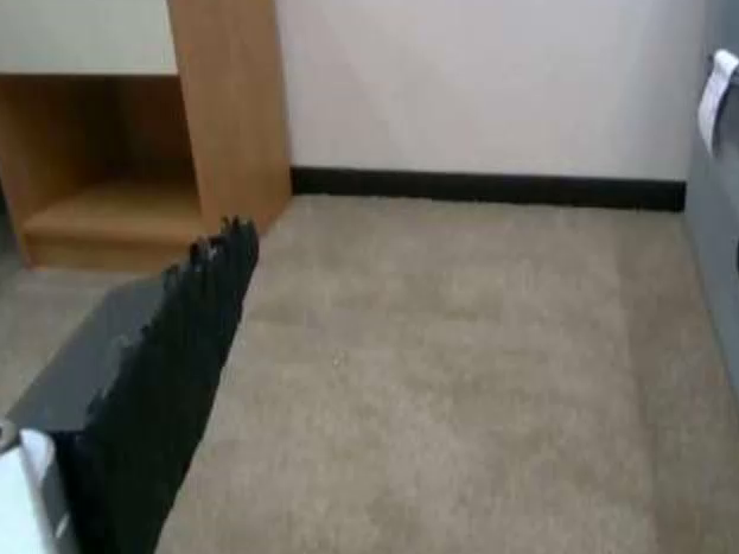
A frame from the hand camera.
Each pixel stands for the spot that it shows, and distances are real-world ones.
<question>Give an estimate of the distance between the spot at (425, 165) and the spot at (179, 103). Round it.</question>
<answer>approximately 54 centimeters</answer>
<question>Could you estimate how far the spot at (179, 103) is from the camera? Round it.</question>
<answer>approximately 130 centimeters</answer>
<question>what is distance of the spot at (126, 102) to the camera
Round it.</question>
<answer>approximately 134 centimeters</answer>
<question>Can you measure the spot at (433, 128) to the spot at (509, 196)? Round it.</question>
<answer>approximately 19 centimeters</answer>
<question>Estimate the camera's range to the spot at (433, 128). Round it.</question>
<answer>approximately 118 centimeters</answer>
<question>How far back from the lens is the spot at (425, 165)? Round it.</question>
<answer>approximately 121 centimeters</answer>
